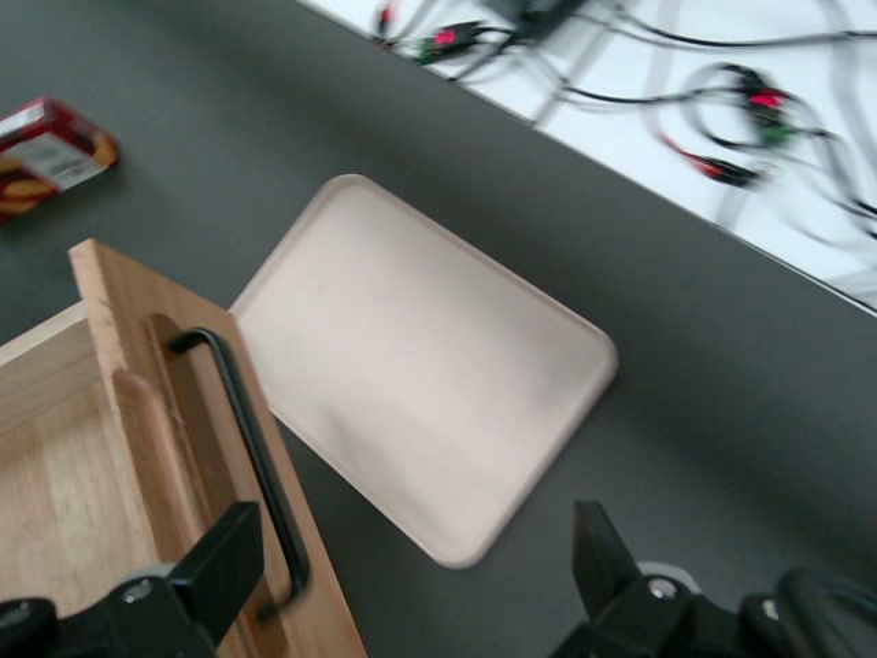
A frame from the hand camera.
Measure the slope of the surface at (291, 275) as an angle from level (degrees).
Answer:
about 1 degree
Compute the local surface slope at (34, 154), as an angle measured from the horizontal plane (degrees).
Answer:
about 90 degrees
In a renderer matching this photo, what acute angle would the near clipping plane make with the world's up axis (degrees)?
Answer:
about 71 degrees
